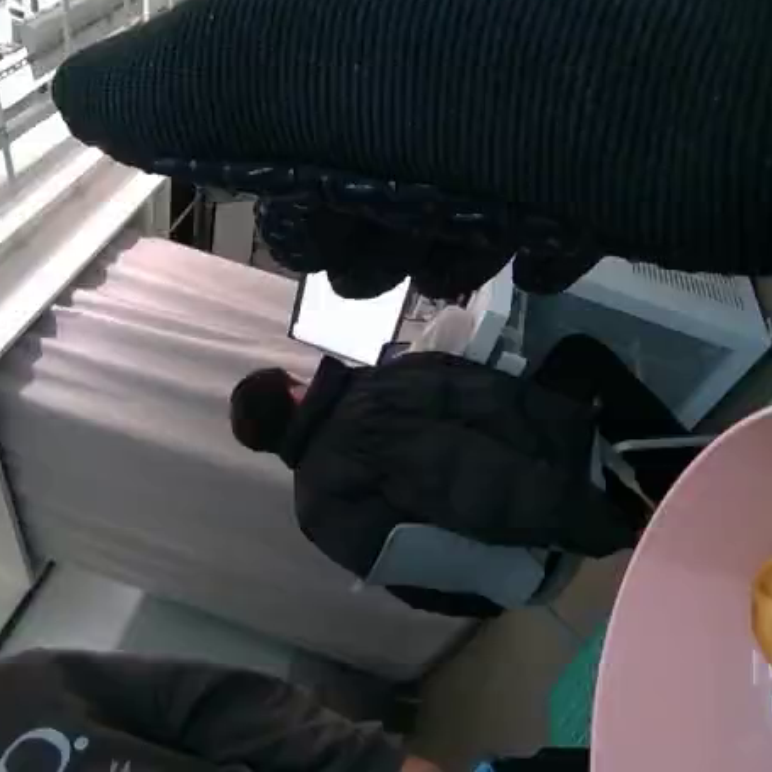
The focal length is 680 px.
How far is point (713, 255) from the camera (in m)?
0.069
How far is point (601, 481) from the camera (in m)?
1.265
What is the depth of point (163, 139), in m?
0.085
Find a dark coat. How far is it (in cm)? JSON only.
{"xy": [438, 440], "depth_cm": 121.5}
